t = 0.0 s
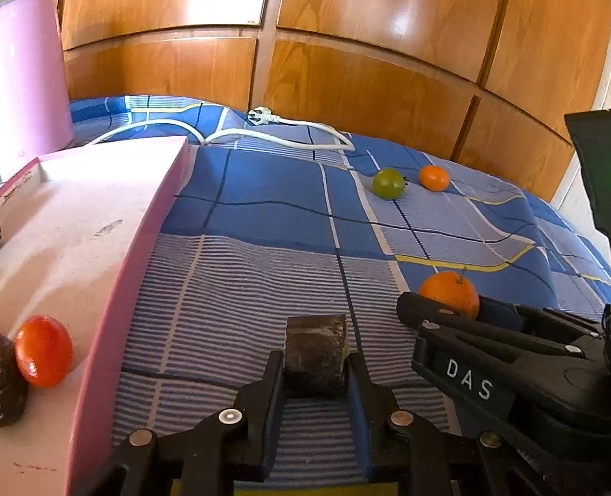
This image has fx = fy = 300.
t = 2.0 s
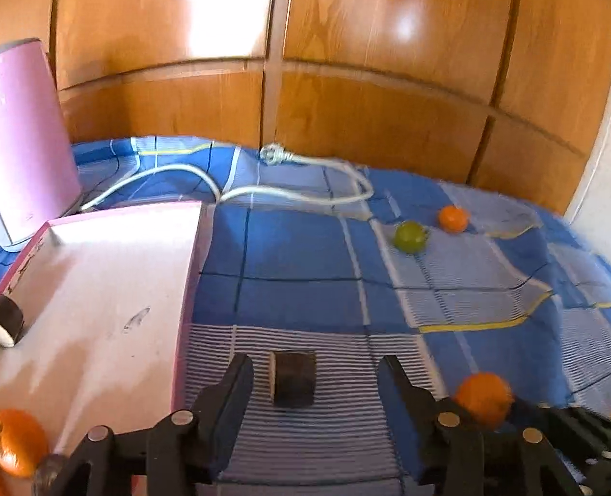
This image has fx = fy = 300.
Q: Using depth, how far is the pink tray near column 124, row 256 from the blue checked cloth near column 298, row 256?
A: approx. 0.156 m
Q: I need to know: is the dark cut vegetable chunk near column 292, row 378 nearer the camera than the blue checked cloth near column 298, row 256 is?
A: yes
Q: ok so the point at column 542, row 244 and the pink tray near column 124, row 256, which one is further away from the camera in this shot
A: the point at column 542, row 244
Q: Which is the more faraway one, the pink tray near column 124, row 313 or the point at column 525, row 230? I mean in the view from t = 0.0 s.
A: the point at column 525, row 230
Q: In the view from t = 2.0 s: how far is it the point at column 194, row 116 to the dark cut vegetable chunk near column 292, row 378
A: approx. 0.411 m
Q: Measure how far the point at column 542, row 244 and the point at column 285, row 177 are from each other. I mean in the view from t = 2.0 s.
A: approx. 0.358 m
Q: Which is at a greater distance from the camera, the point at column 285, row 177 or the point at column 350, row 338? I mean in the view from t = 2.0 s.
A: the point at column 285, row 177
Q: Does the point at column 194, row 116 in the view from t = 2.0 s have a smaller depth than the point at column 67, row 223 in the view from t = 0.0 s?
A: no
